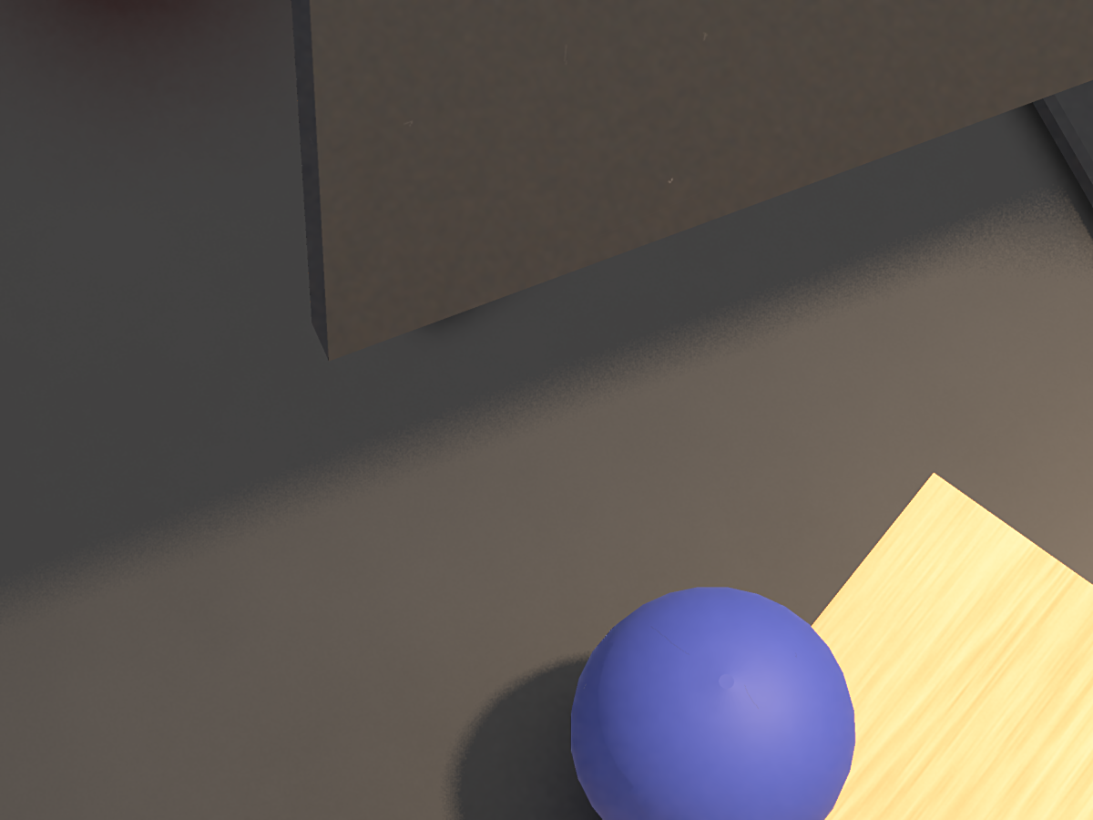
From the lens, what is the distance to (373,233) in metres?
0.48

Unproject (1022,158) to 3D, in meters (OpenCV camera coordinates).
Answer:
(0.110, -0.058, 0.683)

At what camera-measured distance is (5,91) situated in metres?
0.68

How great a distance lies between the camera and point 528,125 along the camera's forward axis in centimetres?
46.9

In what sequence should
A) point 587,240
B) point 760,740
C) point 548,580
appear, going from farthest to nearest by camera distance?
point 548,580
point 760,740
point 587,240

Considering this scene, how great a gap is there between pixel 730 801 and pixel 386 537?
11.0cm

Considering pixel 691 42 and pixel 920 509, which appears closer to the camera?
pixel 691 42

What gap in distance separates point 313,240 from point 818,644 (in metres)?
0.15

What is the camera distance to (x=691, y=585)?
2.084 ft

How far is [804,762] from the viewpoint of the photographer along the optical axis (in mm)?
569

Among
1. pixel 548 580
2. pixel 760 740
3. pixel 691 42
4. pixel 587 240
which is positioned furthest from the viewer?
pixel 548 580

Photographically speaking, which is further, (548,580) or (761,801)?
(548,580)

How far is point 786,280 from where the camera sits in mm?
667

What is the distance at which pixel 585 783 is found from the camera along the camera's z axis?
584 millimetres

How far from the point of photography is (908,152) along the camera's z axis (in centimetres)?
68.3

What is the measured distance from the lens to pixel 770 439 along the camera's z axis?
651 mm

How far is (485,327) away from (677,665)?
119 mm

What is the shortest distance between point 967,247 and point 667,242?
0.07 m

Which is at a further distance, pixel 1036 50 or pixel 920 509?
pixel 920 509

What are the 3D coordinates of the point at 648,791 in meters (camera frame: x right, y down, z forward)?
(0.019, 0.073, 0.568)

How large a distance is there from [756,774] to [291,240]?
0.18m

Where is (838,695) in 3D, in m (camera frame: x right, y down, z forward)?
(0.057, 0.056, 0.578)

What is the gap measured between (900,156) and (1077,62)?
0.15 meters
